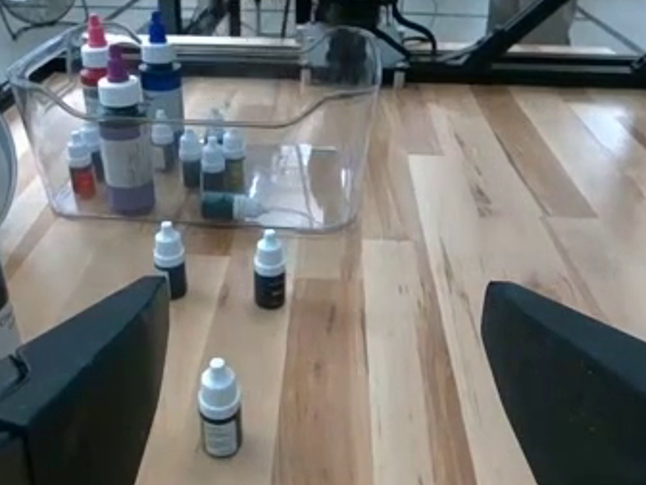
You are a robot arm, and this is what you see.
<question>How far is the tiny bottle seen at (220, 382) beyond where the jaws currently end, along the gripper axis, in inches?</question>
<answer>4.9 in or so.</answer>
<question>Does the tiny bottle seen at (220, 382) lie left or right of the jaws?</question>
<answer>Left, judging by the image.</answer>
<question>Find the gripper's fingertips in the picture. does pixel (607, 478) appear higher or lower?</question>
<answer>In the picture, pixel (607, 478) appears lower than the gripper's fingertips.</answer>
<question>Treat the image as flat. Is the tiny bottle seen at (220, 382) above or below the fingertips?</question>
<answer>The tiny bottle seen at (220, 382) appears below the fingertips in the image.</answer>
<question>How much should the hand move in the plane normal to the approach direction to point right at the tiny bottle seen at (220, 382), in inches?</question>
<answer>Move the gripper 1.4 in to the left and 4.1 in down.</answer>
